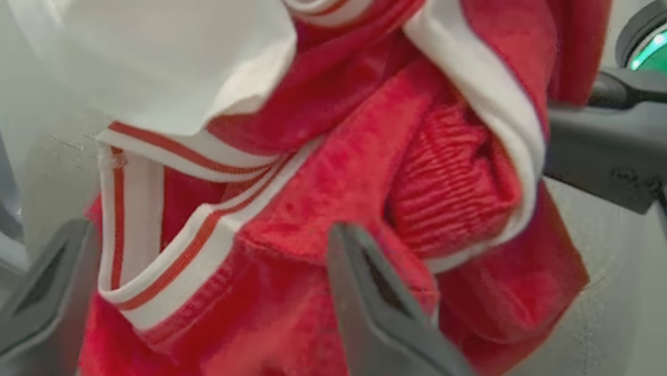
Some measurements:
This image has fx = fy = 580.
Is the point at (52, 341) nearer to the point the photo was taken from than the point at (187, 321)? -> yes
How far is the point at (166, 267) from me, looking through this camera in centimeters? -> Approximately 14.2 cm.
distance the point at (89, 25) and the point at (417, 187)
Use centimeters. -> It comes to 8.3 cm.
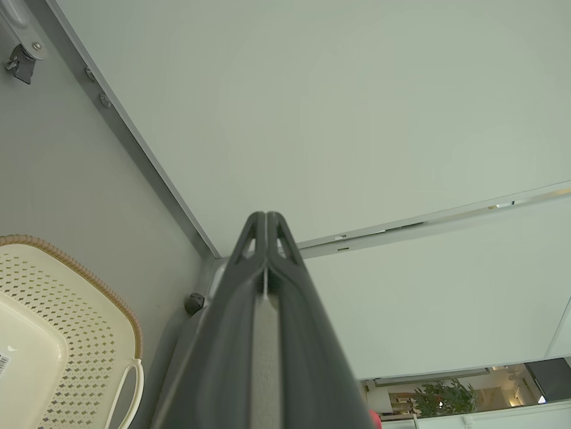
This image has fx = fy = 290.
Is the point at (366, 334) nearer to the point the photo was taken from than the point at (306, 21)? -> no
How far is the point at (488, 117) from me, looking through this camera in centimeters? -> Approximately 68.3 cm.
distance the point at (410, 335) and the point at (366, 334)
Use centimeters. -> It comes to 17.8 cm.
